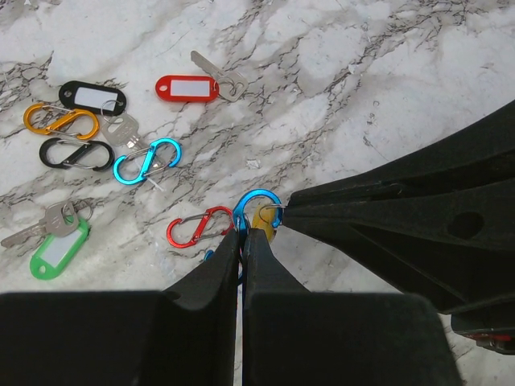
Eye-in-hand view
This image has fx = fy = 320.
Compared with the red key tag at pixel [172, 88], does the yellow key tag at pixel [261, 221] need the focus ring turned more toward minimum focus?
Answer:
yes
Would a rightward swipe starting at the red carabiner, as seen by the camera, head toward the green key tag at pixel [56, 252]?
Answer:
no
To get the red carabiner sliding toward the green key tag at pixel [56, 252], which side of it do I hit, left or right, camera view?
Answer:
right
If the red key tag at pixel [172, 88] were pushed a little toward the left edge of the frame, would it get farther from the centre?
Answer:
yes
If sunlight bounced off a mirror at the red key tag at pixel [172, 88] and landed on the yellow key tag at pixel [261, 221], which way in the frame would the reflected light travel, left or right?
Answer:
right
